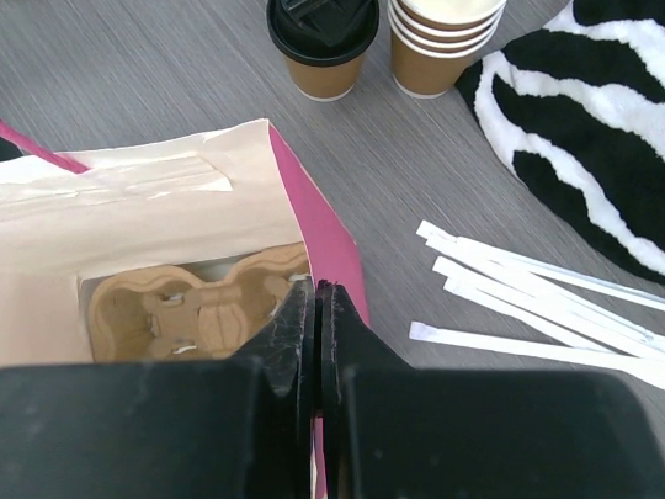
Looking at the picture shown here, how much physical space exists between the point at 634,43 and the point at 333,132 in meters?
0.247

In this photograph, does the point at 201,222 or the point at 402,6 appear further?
the point at 402,6

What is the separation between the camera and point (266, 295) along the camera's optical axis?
1.181 ft

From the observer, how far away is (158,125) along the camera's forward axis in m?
0.455

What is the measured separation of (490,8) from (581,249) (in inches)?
8.82

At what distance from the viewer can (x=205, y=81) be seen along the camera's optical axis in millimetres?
463

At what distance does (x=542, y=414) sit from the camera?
3.3 centimetres

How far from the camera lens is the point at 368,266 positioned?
1.397ft

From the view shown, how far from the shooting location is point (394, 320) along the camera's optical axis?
0.417m

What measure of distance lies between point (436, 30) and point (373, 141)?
0.127 meters

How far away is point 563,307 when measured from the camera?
16.27 inches

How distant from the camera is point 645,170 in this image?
0.357 m

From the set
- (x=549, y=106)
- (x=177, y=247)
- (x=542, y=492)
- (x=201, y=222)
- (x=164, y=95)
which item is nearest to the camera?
(x=542, y=492)

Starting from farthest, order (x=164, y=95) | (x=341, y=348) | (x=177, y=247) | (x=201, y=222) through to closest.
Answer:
1. (x=164, y=95)
2. (x=177, y=247)
3. (x=201, y=222)
4. (x=341, y=348)

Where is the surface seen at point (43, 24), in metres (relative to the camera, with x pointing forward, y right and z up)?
(0.477, -0.294, 0.229)

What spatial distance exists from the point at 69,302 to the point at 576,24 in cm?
44.6

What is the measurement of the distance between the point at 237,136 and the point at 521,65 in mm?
362

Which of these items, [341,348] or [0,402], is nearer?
[0,402]

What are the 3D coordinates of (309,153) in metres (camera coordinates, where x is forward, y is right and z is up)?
(0.447, -0.021, 0.090)

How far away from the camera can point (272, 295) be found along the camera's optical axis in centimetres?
36.1

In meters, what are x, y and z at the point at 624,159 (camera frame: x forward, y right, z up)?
(0.367, 0.225, 0.069)

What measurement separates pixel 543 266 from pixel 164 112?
0.377 meters
